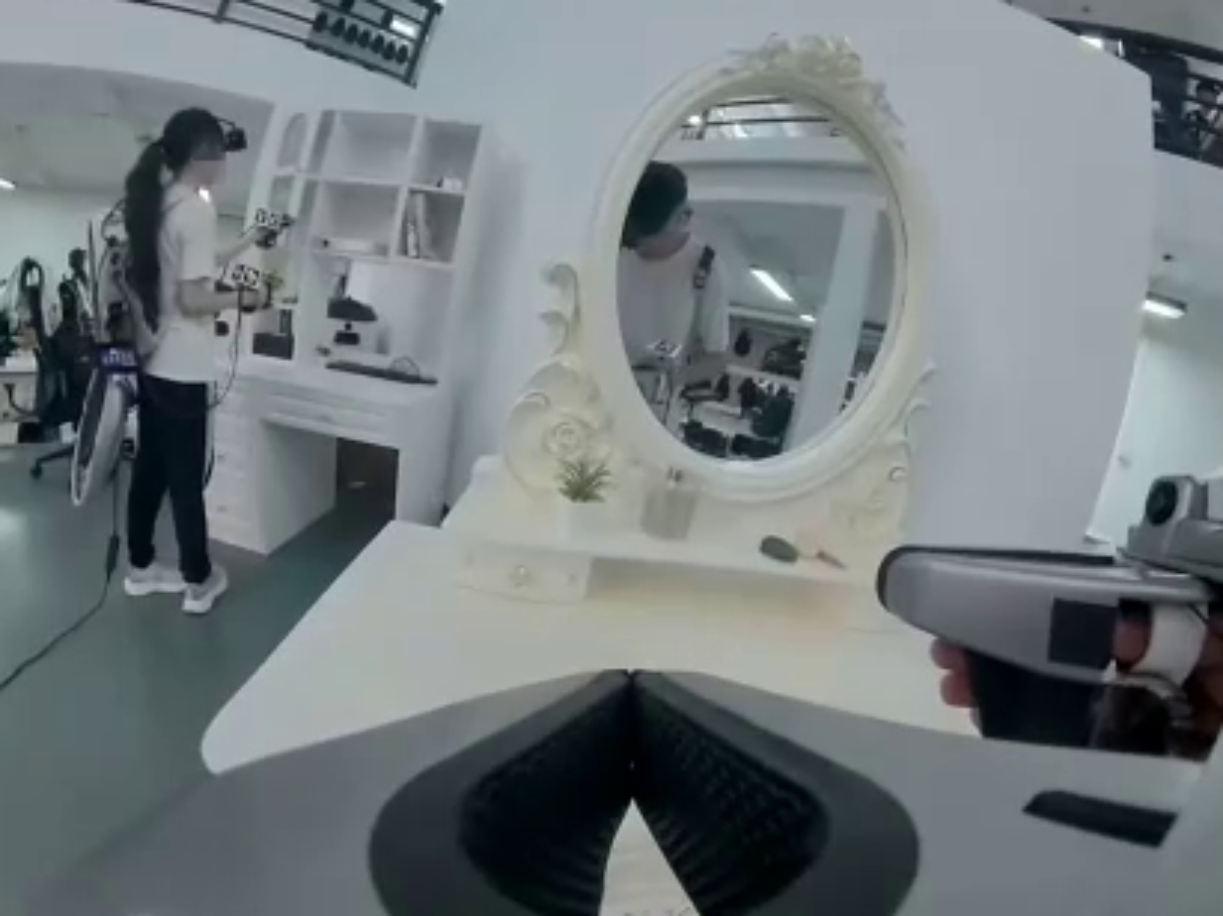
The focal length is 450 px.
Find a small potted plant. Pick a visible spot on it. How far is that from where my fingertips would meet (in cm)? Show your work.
Where the fingertips would meet: at (668, 654), depth ~ 11.0 cm
Small potted plant: at (581, 477), depth ~ 52.0 cm
Forward = object depth - fingertip depth = 52.0 - 11.0 = 41.0 cm
Right of the fingertips ~ -7.4 cm
Down from the fingertips ~ -2.0 cm
Straight-line distance = sqrt(forward**2 + right**2 + down**2) = sqrt(41.0**2 + (-7.4)**2 + (-2.0)**2) = 41.7 cm
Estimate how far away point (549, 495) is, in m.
0.58
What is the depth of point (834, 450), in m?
0.66
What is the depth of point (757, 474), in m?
0.65
